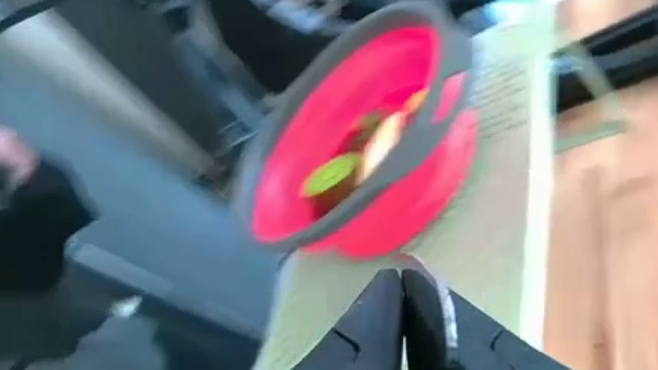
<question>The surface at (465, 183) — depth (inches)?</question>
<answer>12.2</answer>
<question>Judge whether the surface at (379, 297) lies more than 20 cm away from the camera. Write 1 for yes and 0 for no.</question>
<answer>0</answer>
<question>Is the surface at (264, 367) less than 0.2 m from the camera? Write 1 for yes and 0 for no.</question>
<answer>0</answer>
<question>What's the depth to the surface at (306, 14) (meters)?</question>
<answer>0.508</answer>
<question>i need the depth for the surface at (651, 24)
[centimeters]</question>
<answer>43.6</answer>
